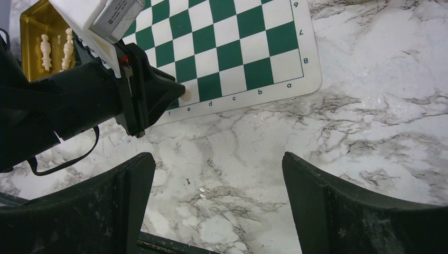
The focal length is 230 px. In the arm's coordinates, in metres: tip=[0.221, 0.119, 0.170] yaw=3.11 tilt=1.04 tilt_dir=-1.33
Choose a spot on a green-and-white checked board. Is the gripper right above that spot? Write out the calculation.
Green-and-white checked board: at (234, 46)
Spot straight below the gripper: (274, 155)
Error right in the image ≈ -0.049 m
Error up in the image ≈ 0.152 m
Image right, in the arm's axes = (cos(yaw), sin(yaw)) = (cos(3.11), sin(3.11)) = (-1.000, 0.032)
Image up, in the arm's axes = (-sin(yaw), cos(yaw)) = (-0.032, -1.000)
Move = error right * image right + error up * image up = -0.049 * (-1.000, 0.032) + 0.152 * (-0.032, -1.000) = (0.044, -0.154) m
New position = tip + move = (0.221, 0.119) + (0.044, -0.154) = (0.265, -0.035) m
Length of the move = sqrt(0.044^2 + (-0.154)^2) = 0.160 m
Lined up (within 0.02 m)? 0.160 >= 0.02, so no
